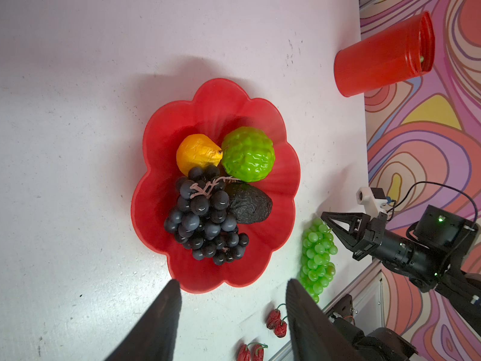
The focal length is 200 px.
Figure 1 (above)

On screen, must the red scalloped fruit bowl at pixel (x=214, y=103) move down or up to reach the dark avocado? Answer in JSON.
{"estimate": "down"}
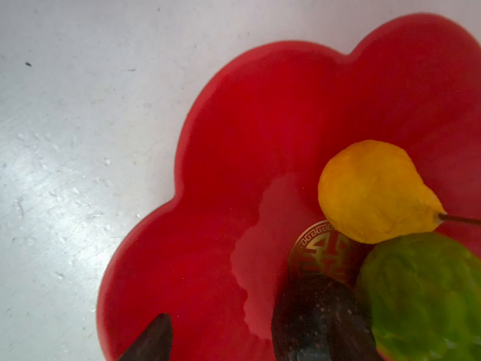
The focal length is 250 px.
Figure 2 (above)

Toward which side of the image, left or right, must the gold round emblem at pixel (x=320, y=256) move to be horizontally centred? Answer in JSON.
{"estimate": "left"}
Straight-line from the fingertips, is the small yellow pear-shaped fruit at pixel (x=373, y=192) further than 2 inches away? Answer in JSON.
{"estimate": true}
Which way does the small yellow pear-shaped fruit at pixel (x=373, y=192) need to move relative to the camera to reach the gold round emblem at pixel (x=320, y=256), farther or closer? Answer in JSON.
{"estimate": "farther"}
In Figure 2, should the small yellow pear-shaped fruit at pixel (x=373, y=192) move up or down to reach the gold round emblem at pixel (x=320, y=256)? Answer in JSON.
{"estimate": "down"}
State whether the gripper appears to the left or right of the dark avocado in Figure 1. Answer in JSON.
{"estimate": "left"}
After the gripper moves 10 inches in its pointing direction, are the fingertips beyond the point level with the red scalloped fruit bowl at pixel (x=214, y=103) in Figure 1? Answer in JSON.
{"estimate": true}
